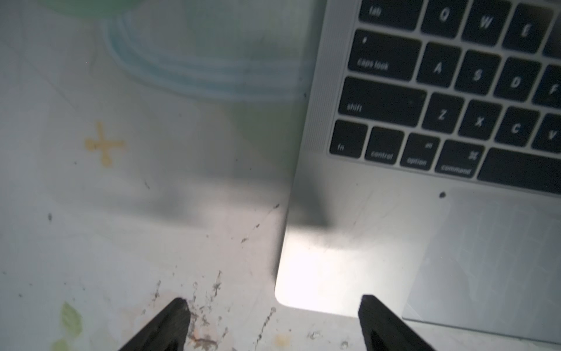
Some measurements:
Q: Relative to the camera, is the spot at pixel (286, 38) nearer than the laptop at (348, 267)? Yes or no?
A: Yes.
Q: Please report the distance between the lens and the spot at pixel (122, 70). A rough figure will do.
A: 0.10 meters.
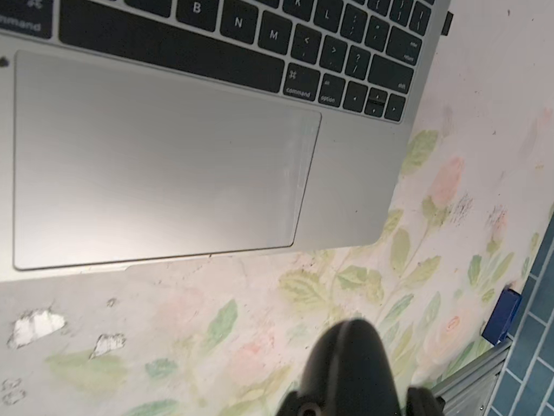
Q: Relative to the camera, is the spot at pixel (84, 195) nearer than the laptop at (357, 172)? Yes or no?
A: Yes.
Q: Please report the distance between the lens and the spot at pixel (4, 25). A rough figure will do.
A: 0.15 meters.
